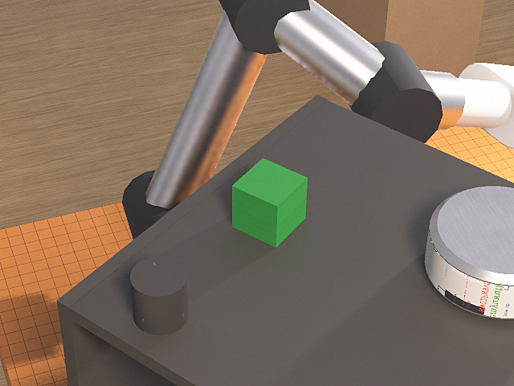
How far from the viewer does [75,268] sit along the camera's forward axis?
128.4 cm

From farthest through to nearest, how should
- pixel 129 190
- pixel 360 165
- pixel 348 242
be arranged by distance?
pixel 129 190 → pixel 360 165 → pixel 348 242

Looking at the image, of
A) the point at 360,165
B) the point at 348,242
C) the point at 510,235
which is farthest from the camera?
the point at 360,165

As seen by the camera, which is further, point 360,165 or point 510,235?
point 360,165

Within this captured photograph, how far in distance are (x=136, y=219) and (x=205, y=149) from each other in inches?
4.17

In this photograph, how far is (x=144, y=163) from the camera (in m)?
2.799

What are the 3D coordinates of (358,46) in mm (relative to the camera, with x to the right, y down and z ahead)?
(87, -125, 1016)

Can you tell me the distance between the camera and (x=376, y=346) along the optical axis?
663 millimetres

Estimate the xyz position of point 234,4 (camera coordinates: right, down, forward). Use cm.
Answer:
(-1.9, -15.9, 100.5)

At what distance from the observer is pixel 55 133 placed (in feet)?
9.460

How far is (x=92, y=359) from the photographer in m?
0.726

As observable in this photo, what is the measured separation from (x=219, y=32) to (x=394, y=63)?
6.17 inches

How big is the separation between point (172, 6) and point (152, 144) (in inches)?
25.03

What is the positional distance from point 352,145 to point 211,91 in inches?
11.40

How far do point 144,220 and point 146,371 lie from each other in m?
0.357

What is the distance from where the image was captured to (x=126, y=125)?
114.74 inches

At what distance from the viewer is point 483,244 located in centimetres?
67.6

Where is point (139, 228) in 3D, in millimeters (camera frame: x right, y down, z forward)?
(-112, 34, 1133)

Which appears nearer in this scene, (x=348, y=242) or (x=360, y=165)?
(x=348, y=242)

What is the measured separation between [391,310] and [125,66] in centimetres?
249.4

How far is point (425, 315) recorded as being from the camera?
0.681m

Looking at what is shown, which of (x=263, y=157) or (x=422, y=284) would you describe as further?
(x=263, y=157)

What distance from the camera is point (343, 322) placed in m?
0.676
